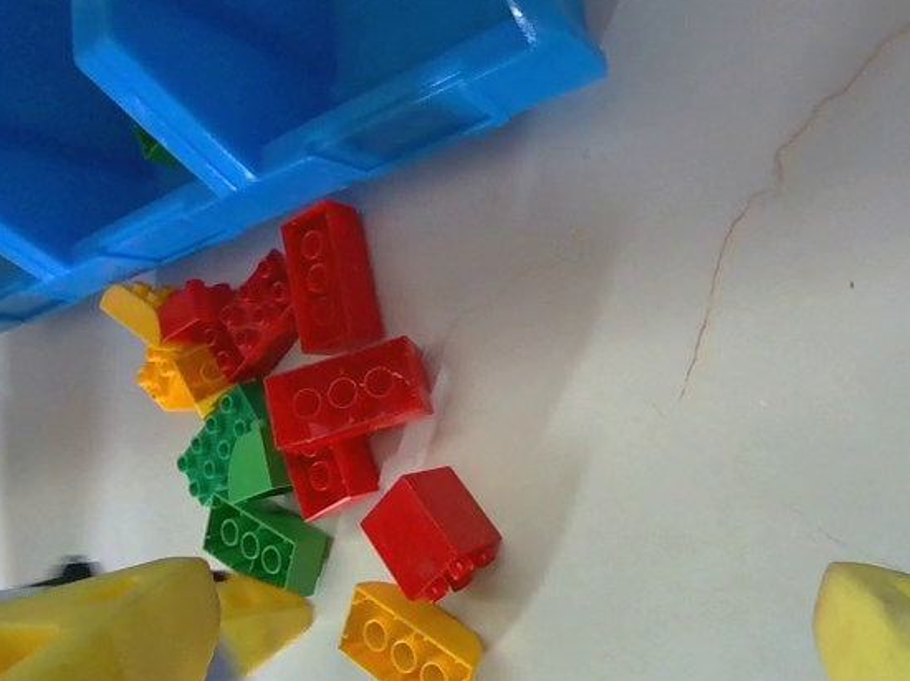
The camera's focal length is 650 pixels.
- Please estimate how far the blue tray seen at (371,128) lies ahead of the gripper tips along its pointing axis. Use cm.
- Around 18.2 centimeters forward.
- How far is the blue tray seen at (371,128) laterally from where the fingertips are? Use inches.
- Maybe 2.1 inches to the left.
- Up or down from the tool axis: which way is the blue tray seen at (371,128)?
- Shift up.
